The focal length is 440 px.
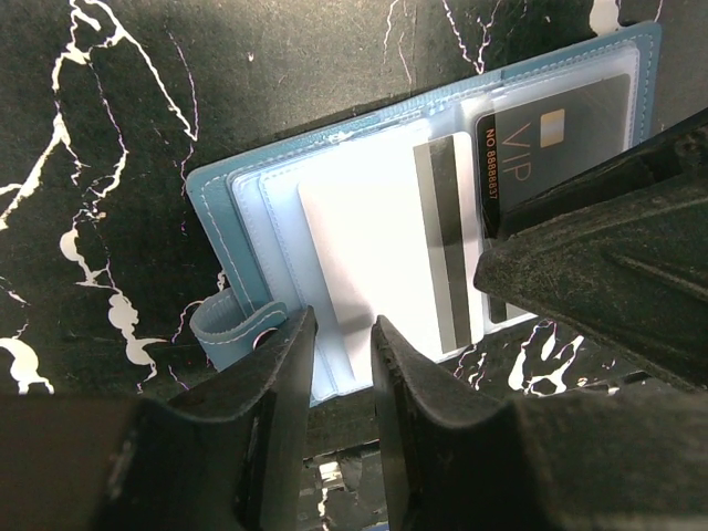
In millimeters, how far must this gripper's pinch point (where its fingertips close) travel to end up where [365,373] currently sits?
30

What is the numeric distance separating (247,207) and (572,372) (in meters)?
0.189

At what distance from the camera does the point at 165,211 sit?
0.126 m

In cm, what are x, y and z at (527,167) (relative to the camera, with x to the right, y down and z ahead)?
(6.1, -3.4, 14.6)

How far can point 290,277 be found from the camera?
138mm

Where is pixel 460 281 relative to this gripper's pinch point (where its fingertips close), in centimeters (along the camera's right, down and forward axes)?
(4.3, -1.4, 0.8)

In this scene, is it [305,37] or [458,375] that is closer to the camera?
[305,37]

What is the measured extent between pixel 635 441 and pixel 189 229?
0.123m

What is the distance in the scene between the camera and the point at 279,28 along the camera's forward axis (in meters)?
0.113

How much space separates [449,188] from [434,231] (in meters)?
0.015

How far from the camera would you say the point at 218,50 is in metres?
0.111

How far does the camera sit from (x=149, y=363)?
0.485 feet

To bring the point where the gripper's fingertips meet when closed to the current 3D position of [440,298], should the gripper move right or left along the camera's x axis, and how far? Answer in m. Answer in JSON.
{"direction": "right", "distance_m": 0.036}

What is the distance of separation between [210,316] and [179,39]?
76mm

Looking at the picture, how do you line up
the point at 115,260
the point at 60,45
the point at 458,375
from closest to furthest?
the point at 60,45 < the point at 115,260 < the point at 458,375

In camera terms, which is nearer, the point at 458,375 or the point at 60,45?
the point at 60,45

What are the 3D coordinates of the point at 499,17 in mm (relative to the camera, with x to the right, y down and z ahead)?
(46, -75, 128)

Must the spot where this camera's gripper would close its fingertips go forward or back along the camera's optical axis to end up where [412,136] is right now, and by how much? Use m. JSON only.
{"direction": "back", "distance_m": 0.021}

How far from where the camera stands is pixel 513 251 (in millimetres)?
120

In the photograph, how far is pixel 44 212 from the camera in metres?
0.117

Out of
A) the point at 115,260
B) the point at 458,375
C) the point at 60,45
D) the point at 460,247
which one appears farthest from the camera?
the point at 458,375

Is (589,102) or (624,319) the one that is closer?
(624,319)

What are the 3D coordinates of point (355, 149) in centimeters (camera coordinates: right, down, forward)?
(0.3, -3.4, 12.5)

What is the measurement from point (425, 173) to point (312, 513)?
0.181 meters

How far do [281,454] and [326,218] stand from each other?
7.0 cm

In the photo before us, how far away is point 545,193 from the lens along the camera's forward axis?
0.139 meters

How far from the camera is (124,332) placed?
0.140 meters
